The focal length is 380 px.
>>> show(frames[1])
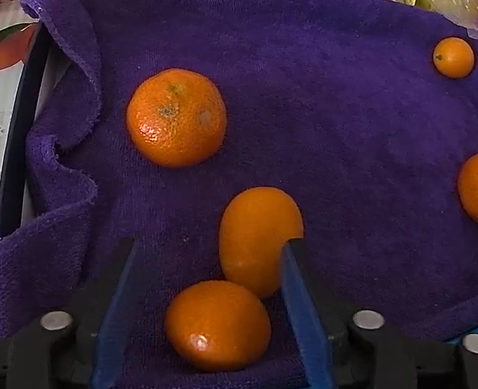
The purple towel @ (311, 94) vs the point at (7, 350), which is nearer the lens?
point at (7, 350)
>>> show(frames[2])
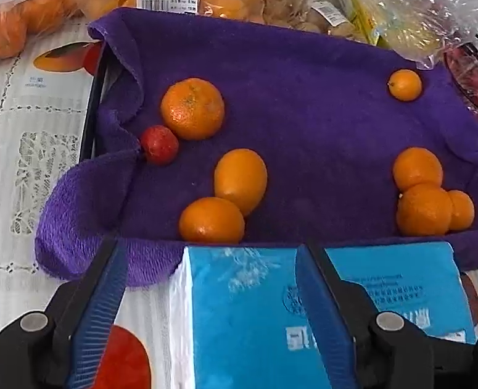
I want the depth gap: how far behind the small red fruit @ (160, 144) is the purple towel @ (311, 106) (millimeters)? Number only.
83
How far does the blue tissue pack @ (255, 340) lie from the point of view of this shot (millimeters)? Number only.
142
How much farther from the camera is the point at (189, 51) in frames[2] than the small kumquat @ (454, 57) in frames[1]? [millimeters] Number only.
60
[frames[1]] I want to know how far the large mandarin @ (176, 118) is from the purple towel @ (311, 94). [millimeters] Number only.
96
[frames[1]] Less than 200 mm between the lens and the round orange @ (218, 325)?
Yes.
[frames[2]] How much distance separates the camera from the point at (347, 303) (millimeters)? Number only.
89
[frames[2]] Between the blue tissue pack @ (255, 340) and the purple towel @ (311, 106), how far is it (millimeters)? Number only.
220
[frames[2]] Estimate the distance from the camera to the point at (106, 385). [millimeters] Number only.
168
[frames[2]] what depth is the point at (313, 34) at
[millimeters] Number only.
317
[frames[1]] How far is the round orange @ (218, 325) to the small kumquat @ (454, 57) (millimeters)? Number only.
254
